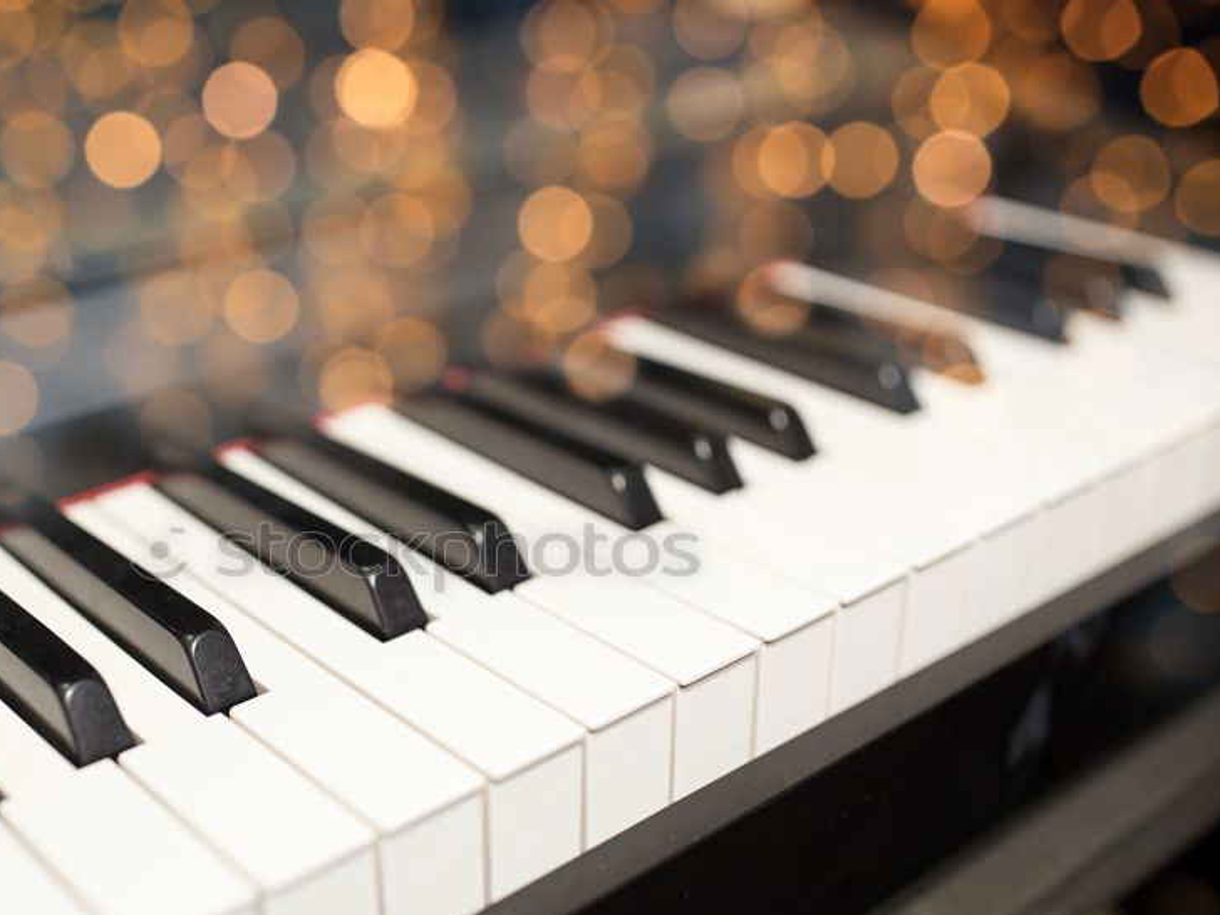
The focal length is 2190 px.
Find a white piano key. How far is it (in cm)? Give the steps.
Pixel: (599, 620)
Endpoints: (232, 449), (749, 746)
Apparent size = √((749 − 232)² + (746 − 449)²) = 596 px
True size ≈ 12.5 cm
Depth = focal length × true size / apparent size = 2190 × 12.5 / 596 = 45.9 cm
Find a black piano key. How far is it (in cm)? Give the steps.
Pixel: (404, 508)
Endpoints: (260, 441), (528, 575)
Apparent size = √((528 − 260)² + (575 − 441)²) = 300 px
True size ≈ 6.9 cm
Depth = focal length × true size / apparent size = 2190 × 6.9 / 300 = 50.4 cm
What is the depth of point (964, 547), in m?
0.494
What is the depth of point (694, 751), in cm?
45.7
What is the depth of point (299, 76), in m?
0.608
